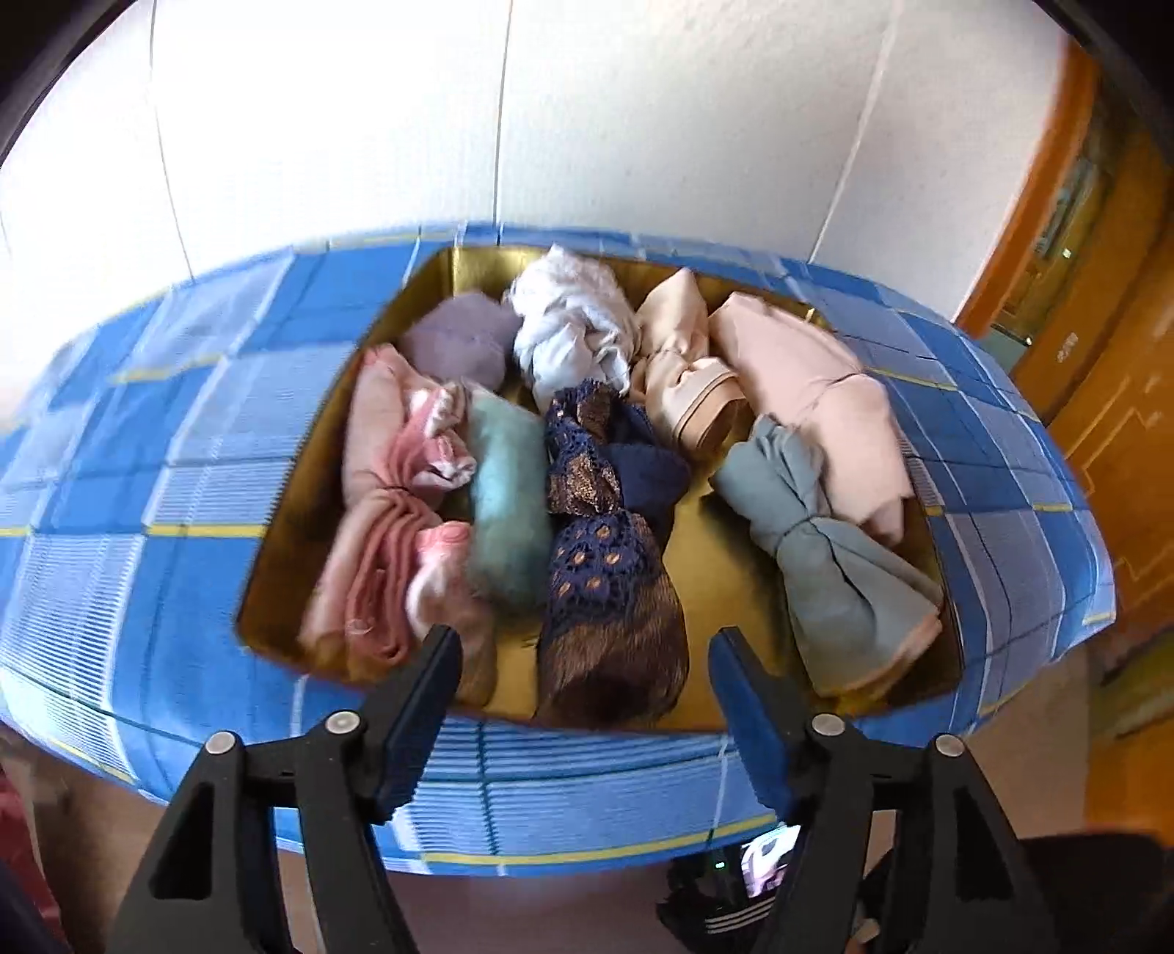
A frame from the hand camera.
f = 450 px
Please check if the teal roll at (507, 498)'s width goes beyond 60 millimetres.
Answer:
no
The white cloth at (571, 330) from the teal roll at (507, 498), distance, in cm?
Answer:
10.0
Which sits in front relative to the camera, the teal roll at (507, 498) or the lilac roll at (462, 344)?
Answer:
teal roll
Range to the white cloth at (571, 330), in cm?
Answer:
22.1
